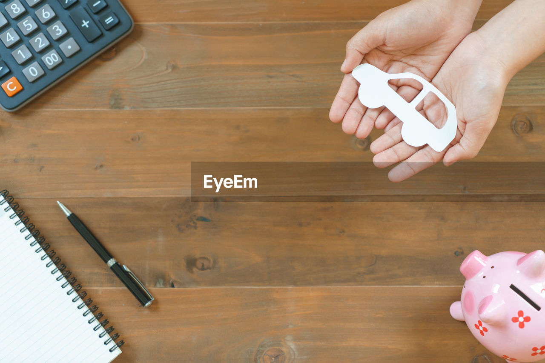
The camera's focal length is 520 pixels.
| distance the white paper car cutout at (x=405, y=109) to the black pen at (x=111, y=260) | 323 mm. |
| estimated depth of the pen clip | 498 mm. |
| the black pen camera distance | 494 mm. |
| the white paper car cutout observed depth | 518 mm. |
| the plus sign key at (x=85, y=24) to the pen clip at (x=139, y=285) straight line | 264 mm. |
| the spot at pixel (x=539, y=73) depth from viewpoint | 523 mm. |
